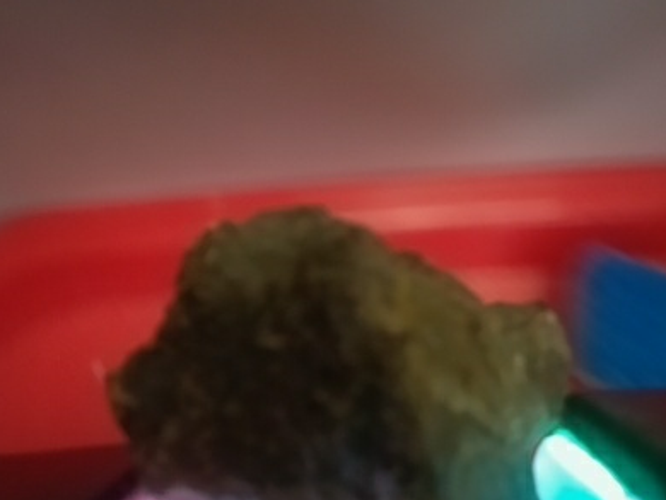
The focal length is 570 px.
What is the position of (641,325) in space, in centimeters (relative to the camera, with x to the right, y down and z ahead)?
(7.0, 1.7, 12.2)

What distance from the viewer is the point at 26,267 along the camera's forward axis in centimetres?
13.7

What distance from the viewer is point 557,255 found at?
0.430 ft

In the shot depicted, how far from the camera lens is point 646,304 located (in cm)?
12.3

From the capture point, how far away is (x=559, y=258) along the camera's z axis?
0.13m

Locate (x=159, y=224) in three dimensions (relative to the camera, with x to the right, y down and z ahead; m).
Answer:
(-0.041, -0.006, 0.135)

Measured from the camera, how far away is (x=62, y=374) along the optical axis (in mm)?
138

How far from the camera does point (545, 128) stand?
0.14 metres

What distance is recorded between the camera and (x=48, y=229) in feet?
0.45

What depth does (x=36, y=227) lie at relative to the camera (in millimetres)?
136

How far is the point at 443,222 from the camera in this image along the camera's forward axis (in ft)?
0.42
